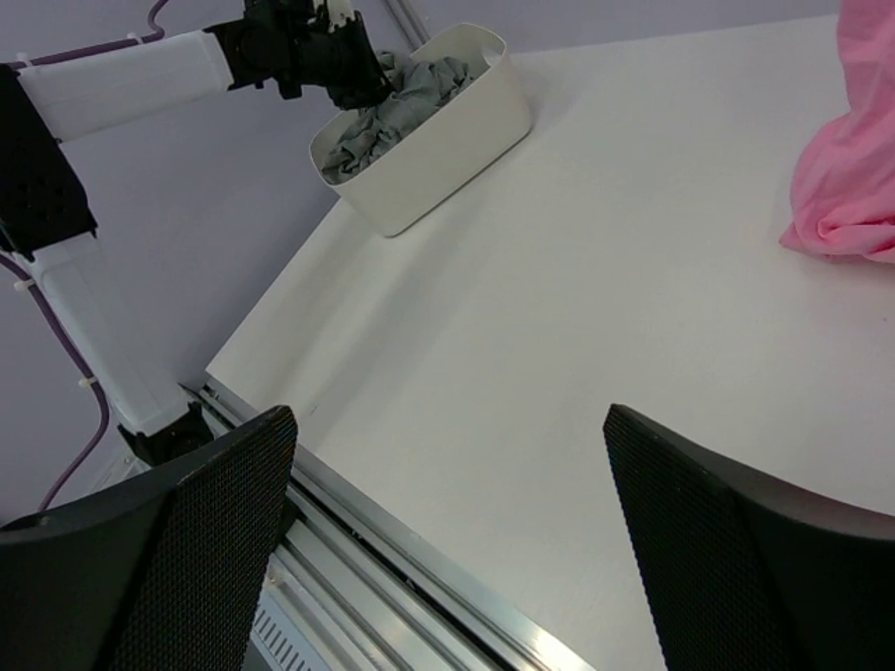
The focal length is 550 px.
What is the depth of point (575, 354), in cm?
52.2
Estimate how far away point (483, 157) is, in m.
0.74
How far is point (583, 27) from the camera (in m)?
0.79
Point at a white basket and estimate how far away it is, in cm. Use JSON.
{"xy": [485, 119], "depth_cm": 70.3}
